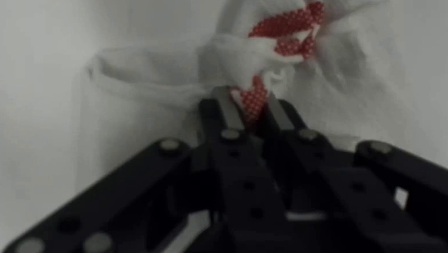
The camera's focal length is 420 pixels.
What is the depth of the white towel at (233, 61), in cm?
17.5
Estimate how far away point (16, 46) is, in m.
0.19
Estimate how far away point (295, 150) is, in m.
0.13
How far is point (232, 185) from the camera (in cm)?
9.8
